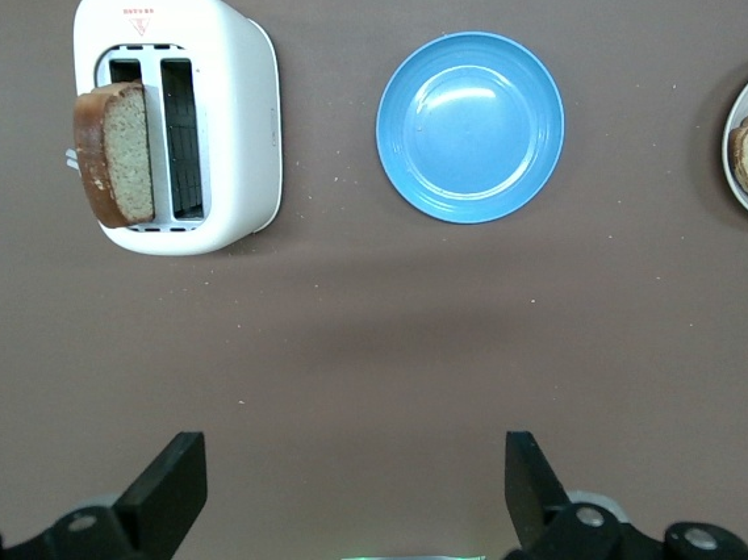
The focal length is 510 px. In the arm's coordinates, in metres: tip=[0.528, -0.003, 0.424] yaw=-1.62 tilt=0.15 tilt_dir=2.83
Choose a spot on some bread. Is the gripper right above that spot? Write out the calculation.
Bread: at (109, 116)
Where the gripper would land: (395, 216)
Error right in the image ~ -0.192 m
Error up in the image ~ 0.111 m
Image right, in the arm's axes = (cos(yaw), sin(yaw)) = (cos(-1.62), sin(-1.62)) = (-0.049, -0.999)
Image up, in the arm's axes = (-sin(yaw), cos(yaw)) = (0.999, -0.049)
Move = error right * image right + error up * image up = -0.192 * (-0.049, -0.999) + 0.111 * (0.999, -0.049) = (0.120, 0.186) m
New position = tip + move = (0.528, -0.003) + (0.120, 0.186) = (0.648, 0.183) m
Distance to move = sqrt(0.120**2 + 0.186**2) = 0.221 m
Lined up (within 0.02 m)? 0.221 >= 0.02, so no
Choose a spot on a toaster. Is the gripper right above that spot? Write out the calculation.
Toaster: at (203, 59)
Where the gripper would land: (395, 216)
Error right in the image ~ -0.144 m
Error up in the image ~ 0.154 m
Image right, in the arm's axes = (cos(yaw), sin(yaw)) = (cos(-1.62), sin(-1.62)) = (-0.049, -0.999)
Image up, in the arm's axes = (-sin(yaw), cos(yaw)) = (0.999, -0.049)
Move = error right * image right + error up * image up = -0.144 * (-0.049, -0.999) + 0.154 * (0.999, -0.049) = (0.161, 0.136) m
New position = tip + move = (0.528, -0.003) + (0.161, 0.136) = (0.689, 0.133) m
Distance to move = sqrt(0.161**2 + 0.136**2) = 0.211 m
Lined up (within 0.02 m)? 0.211 >= 0.02, so no
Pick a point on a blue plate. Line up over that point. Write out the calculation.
Blue plate: at (471, 109)
Where the gripper would land: (395, 216)
Error right in the image ~ 0.084 m
Error up in the image ~ 0.117 m
Image right, in the arm's axes = (cos(yaw), sin(yaw)) = (cos(-1.62), sin(-1.62)) = (-0.049, -0.999)
Image up, in the arm's axes = (-sin(yaw), cos(yaw)) = (0.999, -0.049)
Move = error right * image right + error up * image up = 0.084 * (-0.049, -0.999) + 0.117 * (0.999, -0.049) = (0.113, -0.090) m
New position = tip + move = (0.528, -0.003) + (0.113, -0.090) = (0.641, -0.093) m
Distance to move = sqrt(0.113**2 + (-0.090)**2) = 0.144 m
Lined up before the move (within 0.02 m)? 0.144 >= 0.02, so no
